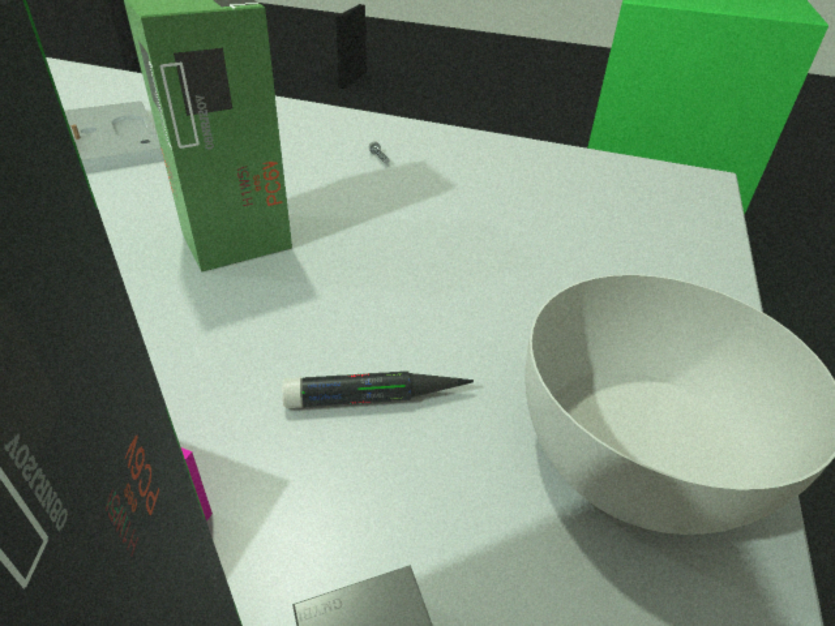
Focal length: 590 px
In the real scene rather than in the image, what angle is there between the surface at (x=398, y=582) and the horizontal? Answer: About 0°.
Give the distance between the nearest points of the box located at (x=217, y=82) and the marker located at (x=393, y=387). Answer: About 13 centimeters.
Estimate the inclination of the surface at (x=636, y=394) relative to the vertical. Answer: About 90°.
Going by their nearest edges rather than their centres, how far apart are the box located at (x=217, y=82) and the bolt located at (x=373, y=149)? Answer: About 13 centimeters.
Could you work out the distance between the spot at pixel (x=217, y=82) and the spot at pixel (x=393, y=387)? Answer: About 20 centimeters.
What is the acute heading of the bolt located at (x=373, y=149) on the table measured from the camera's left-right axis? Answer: About 65°.
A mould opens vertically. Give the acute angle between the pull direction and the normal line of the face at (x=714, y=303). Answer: About 88°.
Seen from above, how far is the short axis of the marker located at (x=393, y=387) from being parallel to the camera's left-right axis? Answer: About 81°.
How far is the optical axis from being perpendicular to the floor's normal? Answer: About 39°.
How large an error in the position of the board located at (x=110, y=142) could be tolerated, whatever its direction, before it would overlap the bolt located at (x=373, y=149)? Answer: About 18 centimeters.
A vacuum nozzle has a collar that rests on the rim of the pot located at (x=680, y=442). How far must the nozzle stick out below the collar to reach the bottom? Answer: About 6 centimeters.
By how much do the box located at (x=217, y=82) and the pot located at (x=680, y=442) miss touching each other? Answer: About 20 centimeters.
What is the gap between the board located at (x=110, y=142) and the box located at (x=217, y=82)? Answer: About 13 centimeters.
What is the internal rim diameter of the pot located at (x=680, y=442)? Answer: About 13 centimeters.
